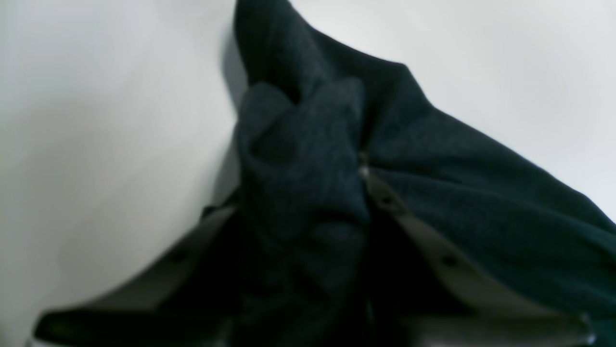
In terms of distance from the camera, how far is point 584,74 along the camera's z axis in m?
0.173

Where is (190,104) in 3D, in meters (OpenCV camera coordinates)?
(-0.056, -0.033, 0.120)

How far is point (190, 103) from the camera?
0.395ft

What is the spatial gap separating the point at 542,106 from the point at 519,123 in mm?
23

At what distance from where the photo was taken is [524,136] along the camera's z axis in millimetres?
155

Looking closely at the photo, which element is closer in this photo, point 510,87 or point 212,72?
point 212,72

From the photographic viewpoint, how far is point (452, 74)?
0.151 metres

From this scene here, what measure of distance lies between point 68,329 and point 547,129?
225 millimetres

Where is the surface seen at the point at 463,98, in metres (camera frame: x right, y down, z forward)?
(0.087, -0.045, 0.150)

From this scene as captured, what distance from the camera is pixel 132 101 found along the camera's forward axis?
0.115 metres

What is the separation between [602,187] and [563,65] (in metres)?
0.083

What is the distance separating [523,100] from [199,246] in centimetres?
19.4

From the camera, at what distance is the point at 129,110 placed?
115 millimetres

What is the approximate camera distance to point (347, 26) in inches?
5.53

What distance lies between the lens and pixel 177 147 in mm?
116

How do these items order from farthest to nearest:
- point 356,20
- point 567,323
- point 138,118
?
1. point 356,20
2. point 138,118
3. point 567,323

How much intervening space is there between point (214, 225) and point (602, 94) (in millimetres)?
256

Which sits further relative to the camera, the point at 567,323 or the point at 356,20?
the point at 356,20

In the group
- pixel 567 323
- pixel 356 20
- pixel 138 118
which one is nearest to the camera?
pixel 567 323

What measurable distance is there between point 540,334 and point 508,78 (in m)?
0.167

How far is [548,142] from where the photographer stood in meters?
0.158

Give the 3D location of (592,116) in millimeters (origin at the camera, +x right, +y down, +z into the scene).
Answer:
(185, -40, 169)

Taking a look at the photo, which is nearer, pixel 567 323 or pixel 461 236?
pixel 567 323
